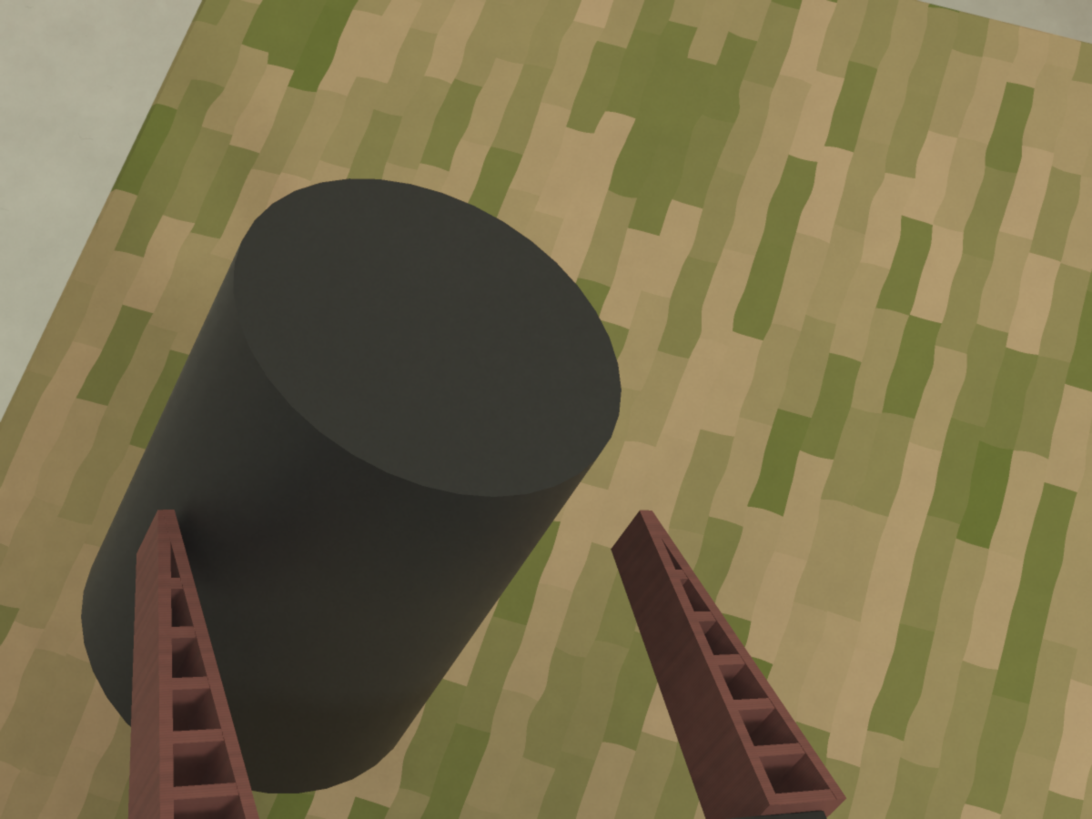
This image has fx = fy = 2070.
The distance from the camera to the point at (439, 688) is 518 mm.
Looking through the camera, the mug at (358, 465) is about 357 mm away.
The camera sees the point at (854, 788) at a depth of 506 mm.
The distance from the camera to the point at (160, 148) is 588 mm.
